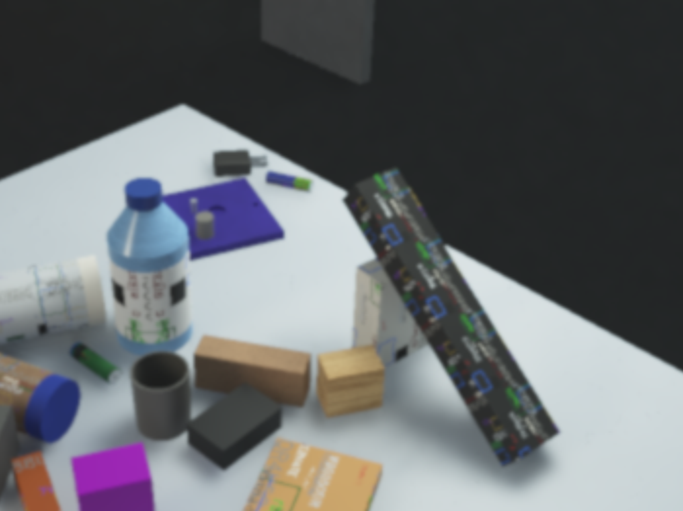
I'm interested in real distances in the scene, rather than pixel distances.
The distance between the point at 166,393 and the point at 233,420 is 6 cm.
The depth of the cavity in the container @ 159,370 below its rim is 5 cm.
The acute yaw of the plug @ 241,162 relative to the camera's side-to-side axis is 9°.
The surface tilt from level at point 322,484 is 0°.
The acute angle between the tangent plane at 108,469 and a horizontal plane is 0°.
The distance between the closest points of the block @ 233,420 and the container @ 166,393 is 1 cm.
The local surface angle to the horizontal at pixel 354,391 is 90°.
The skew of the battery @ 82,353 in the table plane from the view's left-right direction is 40°.
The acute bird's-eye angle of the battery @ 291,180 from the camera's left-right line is 19°.
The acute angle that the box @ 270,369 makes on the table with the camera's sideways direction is 12°.
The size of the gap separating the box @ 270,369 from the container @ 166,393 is 2 cm.
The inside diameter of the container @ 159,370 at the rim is 4 cm.
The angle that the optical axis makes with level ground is 36°.
